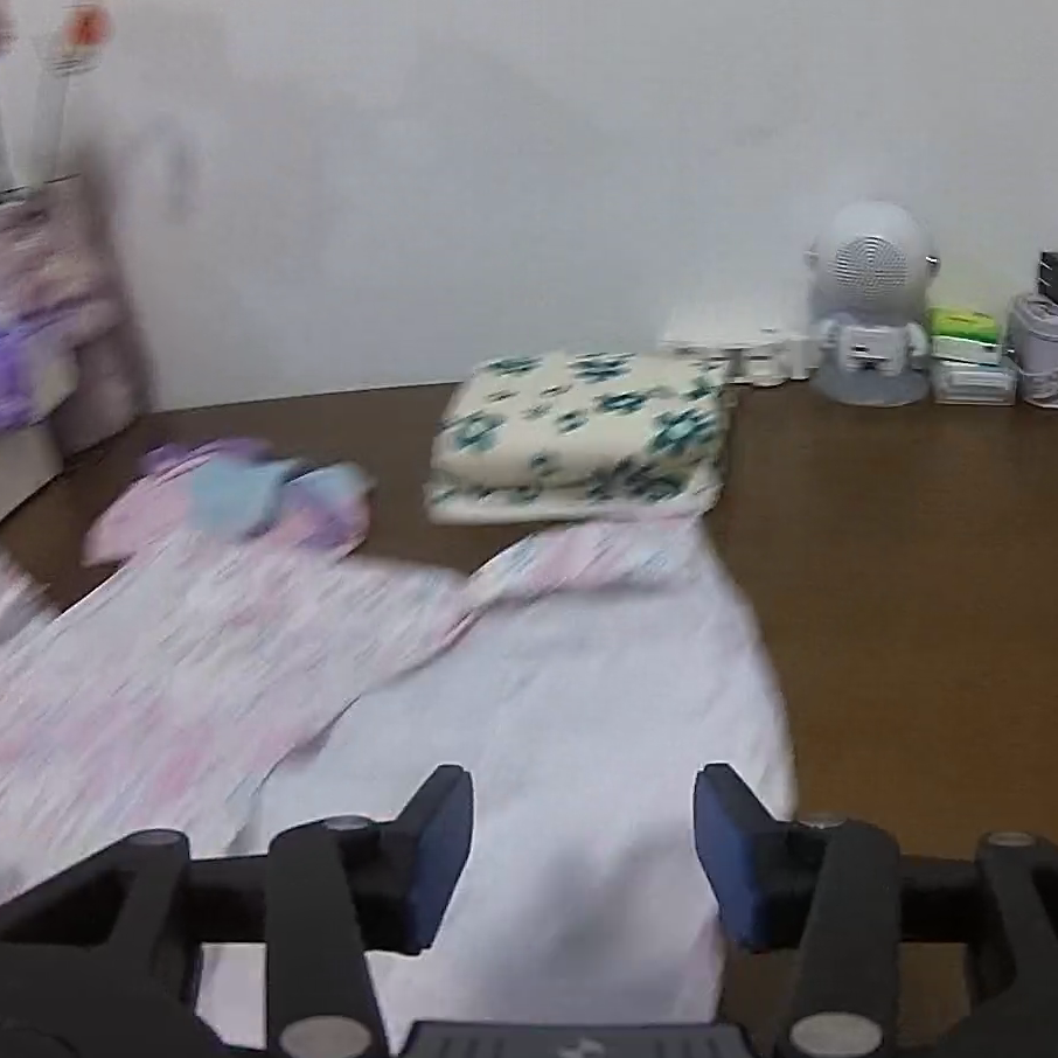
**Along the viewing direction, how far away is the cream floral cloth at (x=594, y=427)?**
Somewhere near 45.3 cm.

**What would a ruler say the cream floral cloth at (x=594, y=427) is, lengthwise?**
Approximately 15.7 cm.

